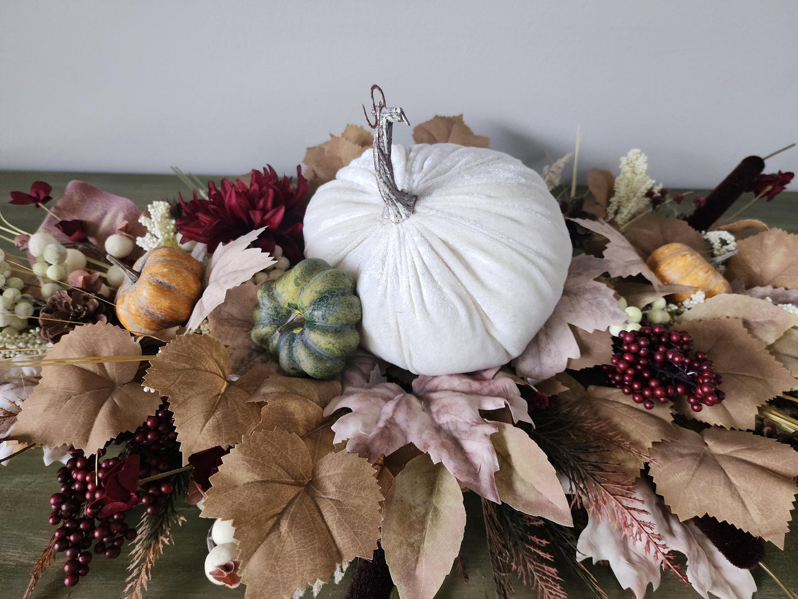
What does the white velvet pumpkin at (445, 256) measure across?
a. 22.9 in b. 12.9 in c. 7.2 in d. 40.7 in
c.
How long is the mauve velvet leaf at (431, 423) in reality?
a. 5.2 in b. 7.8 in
a.
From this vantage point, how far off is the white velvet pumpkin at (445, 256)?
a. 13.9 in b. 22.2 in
a.
